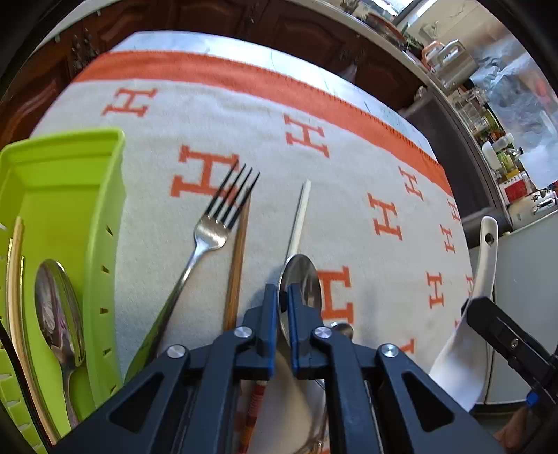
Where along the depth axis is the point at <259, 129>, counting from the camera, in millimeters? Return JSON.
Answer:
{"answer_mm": 173}
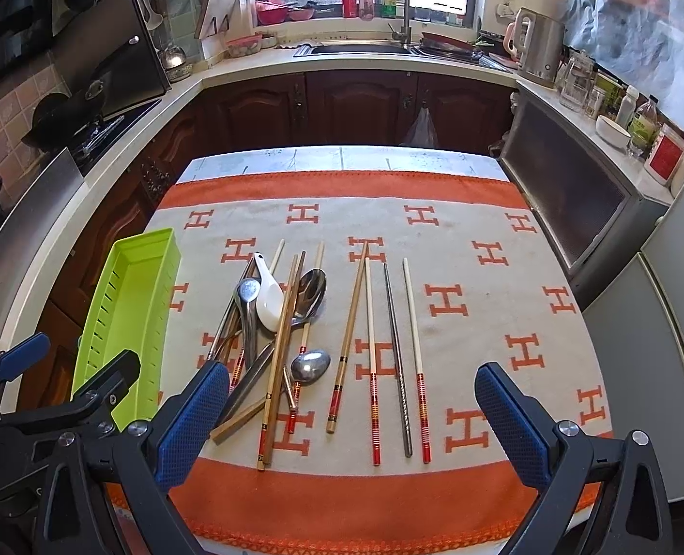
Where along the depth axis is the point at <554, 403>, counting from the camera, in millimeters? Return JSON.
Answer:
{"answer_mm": 249}
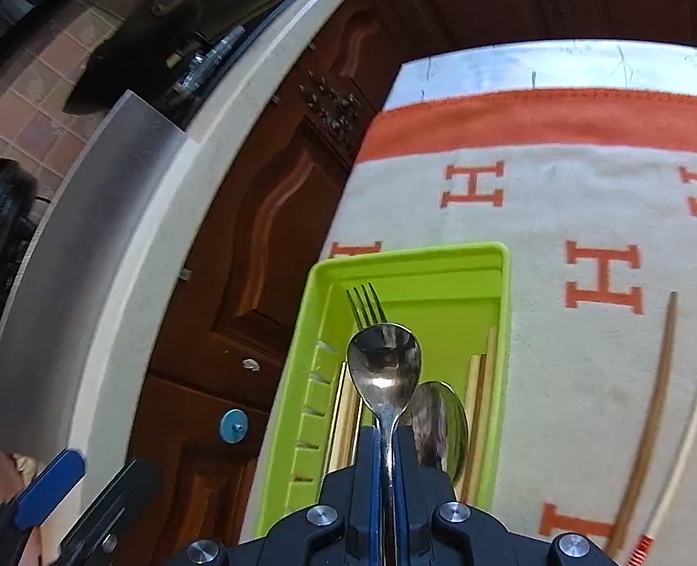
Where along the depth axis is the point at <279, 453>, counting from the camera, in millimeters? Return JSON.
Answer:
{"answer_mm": 194}
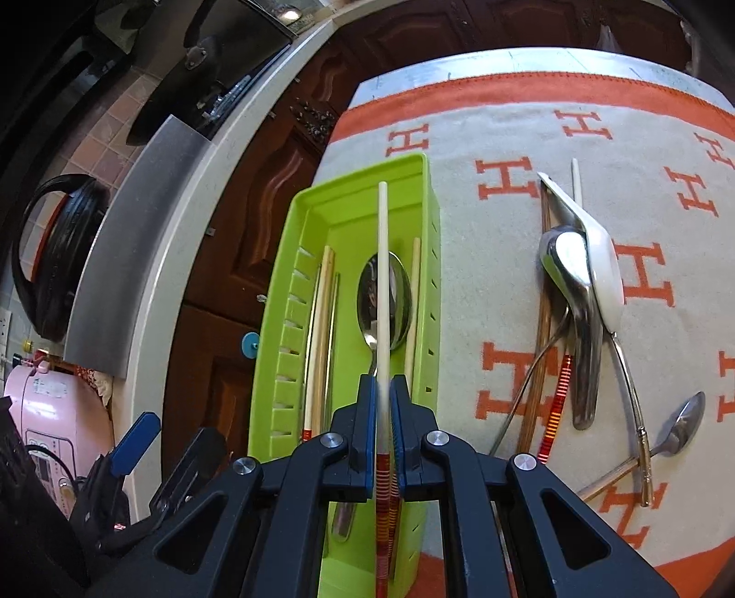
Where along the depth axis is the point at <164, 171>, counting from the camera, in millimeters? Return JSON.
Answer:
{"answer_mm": 256}
